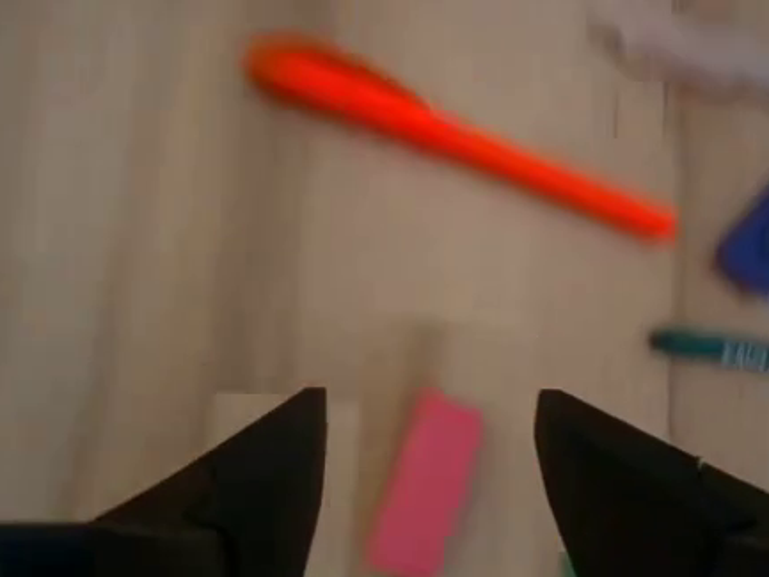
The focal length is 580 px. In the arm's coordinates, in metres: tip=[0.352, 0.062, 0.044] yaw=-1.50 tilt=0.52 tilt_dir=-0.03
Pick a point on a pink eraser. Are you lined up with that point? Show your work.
Pink eraser: pixel (425, 483)
Going straight down, the gripper lands at: (416, 420)
Error right in the picture ~ 0.003 m
Error up in the picture ~ -0.018 m
Picture right, in the arm's axes = (cos(yaw), sin(yaw)) = (cos(-1.50), sin(-1.50)) = (0.071, -0.997)
Picture up, in the arm's axes = (-sin(yaw), cos(yaw)) = (0.997, 0.071)
Move = error right * picture right + error up * picture up = 0.003 * (0.071, -0.997) + (-0.018) * (0.997, 0.071) = (-0.018, -0.004) m
Target = tip + move = (0.352, 0.062) + (-0.018, -0.004) = (0.334, 0.058) m
Length of the move = sqrt((-0.018)**2 + (-0.004)**2) = 0.018 m
Lined up (within 0.02 m)? 0.018 < 0.02, so yes
